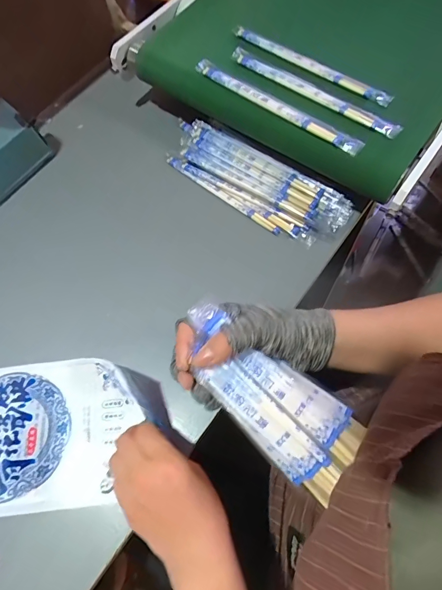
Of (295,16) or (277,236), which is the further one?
(295,16)

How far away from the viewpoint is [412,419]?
25.5cm

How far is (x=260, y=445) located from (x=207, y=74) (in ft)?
1.401

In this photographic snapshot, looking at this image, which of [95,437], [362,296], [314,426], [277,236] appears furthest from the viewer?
[362,296]

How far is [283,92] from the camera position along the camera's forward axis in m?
0.450

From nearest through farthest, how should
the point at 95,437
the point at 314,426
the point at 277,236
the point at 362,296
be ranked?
the point at 314,426
the point at 95,437
the point at 277,236
the point at 362,296

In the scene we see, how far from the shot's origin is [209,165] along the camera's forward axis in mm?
488

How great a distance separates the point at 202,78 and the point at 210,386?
0.371 m

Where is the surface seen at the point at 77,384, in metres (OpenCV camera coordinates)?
(-0.160, 0.100, 0.419)

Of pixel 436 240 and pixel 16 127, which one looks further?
pixel 436 240

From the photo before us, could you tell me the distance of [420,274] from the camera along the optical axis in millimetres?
1021

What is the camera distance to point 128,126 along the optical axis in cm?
55.2

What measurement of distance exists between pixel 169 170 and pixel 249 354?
0.316 m

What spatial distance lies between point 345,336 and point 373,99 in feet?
0.950

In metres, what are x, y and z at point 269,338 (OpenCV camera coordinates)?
(0.040, 0.035, 0.309)

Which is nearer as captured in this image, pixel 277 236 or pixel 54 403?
pixel 54 403

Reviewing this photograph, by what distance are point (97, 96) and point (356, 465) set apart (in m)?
0.619

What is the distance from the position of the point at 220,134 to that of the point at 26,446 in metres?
0.439

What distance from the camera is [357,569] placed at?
211mm

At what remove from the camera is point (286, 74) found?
0.458 meters

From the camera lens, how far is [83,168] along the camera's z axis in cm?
54.4

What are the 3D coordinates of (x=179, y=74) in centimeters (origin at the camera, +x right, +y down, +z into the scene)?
(-5.3, -27.7, 47.3)

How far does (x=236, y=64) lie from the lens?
473 millimetres
